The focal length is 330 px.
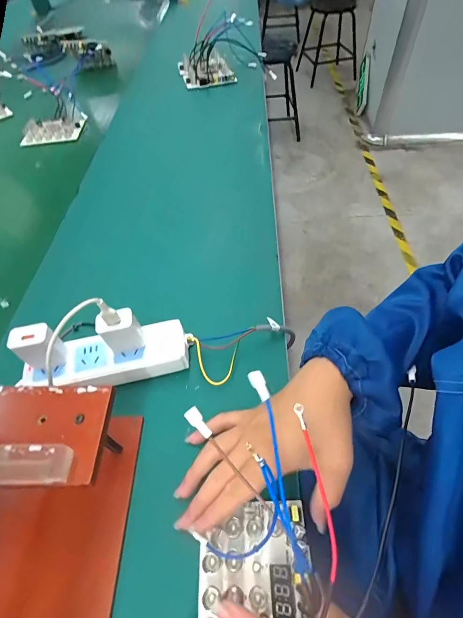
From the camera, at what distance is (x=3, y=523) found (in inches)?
11.33

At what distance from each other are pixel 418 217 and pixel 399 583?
156.9 centimetres

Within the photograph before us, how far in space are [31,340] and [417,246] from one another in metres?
1.558

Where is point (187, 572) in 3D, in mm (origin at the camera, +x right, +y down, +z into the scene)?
(-37, 225, 283)

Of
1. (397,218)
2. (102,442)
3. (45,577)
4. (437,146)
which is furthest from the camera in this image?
(437,146)

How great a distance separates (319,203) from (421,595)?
5.239 feet

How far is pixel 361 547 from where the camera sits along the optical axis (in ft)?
1.147

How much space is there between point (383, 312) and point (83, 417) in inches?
11.45

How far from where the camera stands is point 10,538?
11.22 inches

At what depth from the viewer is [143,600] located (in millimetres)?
267

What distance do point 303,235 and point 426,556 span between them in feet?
4.455

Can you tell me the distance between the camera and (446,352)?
9.94 inches

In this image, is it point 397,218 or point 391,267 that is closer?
point 391,267

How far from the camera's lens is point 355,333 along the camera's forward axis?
0.286 m

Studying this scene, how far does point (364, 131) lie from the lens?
1990 mm

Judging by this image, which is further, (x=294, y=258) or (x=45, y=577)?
(x=294, y=258)

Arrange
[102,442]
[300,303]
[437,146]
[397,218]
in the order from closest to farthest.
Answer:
[102,442], [300,303], [397,218], [437,146]

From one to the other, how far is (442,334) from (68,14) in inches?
76.61

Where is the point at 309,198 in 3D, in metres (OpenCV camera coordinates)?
(0.401, -0.564, 1.697)

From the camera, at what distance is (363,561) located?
0.341m

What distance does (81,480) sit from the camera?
227mm

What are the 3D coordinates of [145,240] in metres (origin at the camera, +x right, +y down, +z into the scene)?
(-0.226, -0.179, 0.873)

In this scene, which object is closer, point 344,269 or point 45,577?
point 45,577
